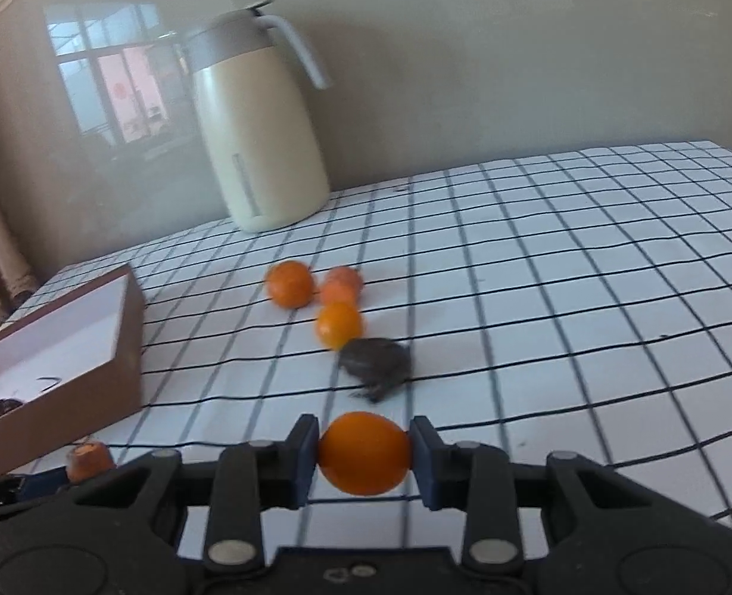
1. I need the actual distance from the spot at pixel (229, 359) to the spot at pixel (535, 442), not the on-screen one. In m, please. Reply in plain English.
The Euclidean distance from the spot at pixel (229, 359) to the spot at pixel (535, 442) measures 0.215 m.
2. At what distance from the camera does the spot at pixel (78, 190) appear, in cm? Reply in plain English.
The depth of the spot at pixel (78, 190) is 63.8 cm.
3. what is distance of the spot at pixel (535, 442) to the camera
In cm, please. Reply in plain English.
The spot at pixel (535, 442) is at a depth of 18.8 cm.
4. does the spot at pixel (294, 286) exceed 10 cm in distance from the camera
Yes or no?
Yes
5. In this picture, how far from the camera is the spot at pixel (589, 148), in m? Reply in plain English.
The camera sees the spot at pixel (589, 148) at a depth of 0.534 m.
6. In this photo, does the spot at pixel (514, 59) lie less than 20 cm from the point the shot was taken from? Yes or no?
No
